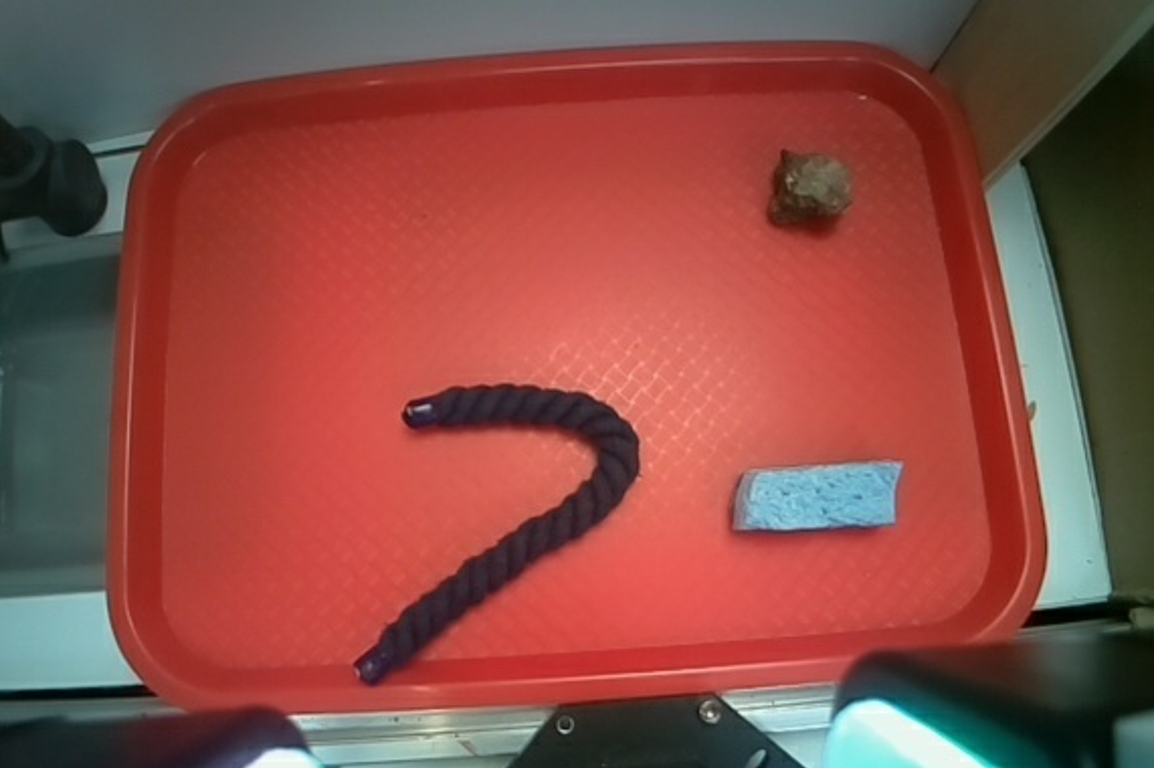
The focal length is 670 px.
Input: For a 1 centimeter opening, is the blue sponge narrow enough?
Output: No
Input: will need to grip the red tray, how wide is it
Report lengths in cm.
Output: 40.8
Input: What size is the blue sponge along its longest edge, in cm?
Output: 7.1
